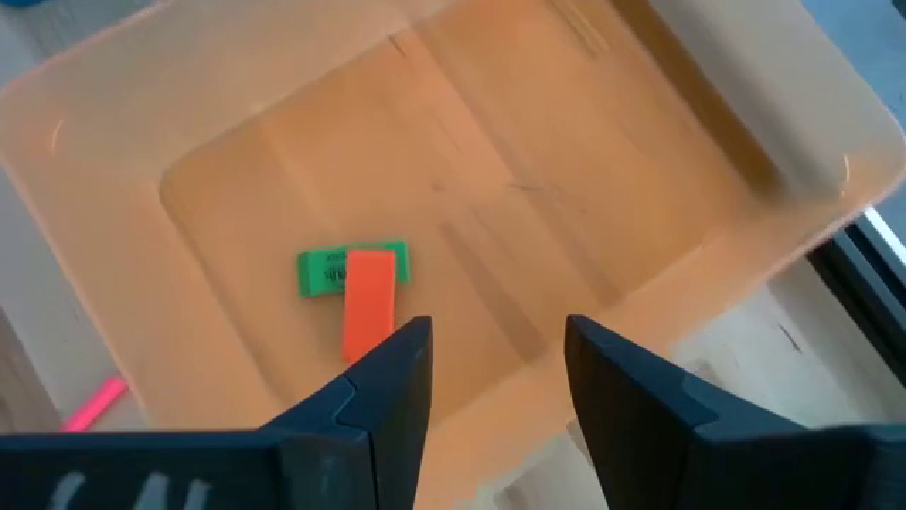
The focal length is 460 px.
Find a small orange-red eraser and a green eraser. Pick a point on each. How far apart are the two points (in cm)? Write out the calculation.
Small orange-red eraser: pixel (370, 264), depth: about 19.3 cm
Green eraser: pixel (322, 262), depth: about 19.8 cm
Gap in the image plane: about 2.2 cm
Depth gap = 19.8 - 19.3 = 0.5 cm
Distance = sqrt(gap in the image plane^2 + depth gap^2) = sqrt(2.2^2 + 0.5^2) = 2.3 cm
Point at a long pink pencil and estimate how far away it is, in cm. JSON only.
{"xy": [115, 387], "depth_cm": 19.3}
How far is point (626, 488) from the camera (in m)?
0.077
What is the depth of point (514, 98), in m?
0.227
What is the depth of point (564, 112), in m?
0.227
